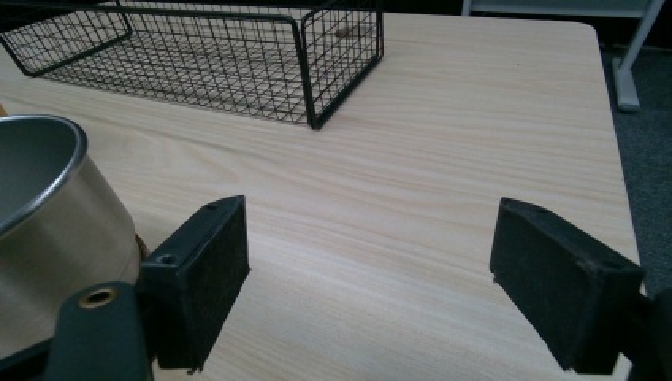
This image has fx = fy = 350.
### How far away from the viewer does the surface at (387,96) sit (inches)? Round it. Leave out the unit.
11

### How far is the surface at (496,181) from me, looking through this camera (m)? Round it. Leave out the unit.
0.20

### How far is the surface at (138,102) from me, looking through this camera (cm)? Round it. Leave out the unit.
32

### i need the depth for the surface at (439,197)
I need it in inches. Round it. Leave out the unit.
8

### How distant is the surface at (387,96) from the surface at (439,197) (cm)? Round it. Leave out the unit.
13

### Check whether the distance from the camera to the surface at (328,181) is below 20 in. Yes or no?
yes

